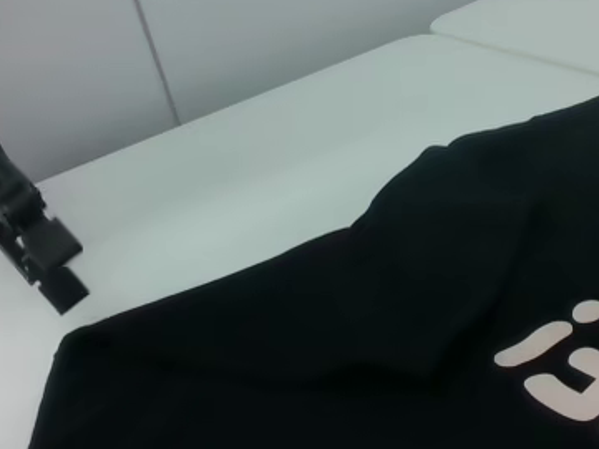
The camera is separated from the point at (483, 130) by 61.6 cm.
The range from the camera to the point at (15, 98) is 78.8 cm.
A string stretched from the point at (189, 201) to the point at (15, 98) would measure 22.0 cm.
